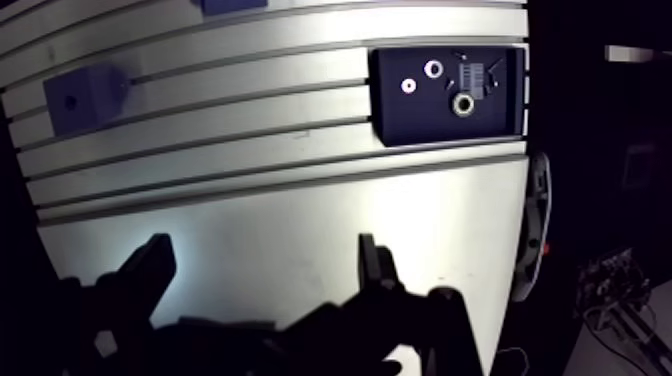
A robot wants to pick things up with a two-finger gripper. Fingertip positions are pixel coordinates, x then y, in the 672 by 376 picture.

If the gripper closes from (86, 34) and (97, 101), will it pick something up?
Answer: No

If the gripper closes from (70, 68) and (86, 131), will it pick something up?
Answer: Yes

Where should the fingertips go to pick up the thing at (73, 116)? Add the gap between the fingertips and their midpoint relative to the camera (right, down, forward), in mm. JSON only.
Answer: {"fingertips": [[75, 65], [97, 129]], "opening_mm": 90, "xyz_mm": [-311, -128, 400]}

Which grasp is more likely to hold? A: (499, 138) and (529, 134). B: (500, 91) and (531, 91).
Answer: B

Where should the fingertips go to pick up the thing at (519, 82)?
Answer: [[456, 128], [456, 150]]

